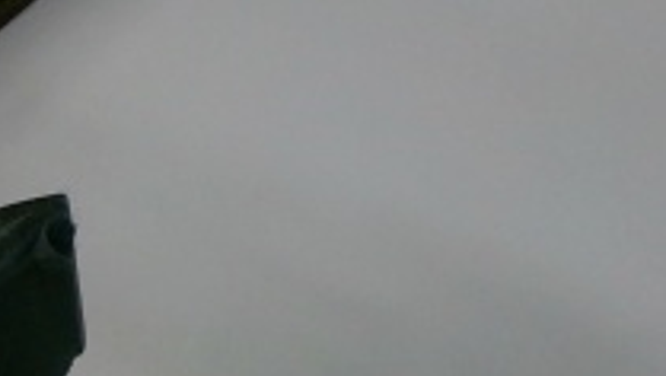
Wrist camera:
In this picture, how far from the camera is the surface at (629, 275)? 26.6cm
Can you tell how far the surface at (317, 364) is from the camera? 26.4cm
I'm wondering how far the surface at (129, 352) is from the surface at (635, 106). 24.2cm
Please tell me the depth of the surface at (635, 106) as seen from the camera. 30.9cm
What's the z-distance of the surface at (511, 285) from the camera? 27.1cm
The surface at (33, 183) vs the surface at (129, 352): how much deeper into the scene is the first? 5.5cm
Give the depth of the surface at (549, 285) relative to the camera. 26.8cm
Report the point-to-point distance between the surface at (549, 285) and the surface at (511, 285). 1.5cm
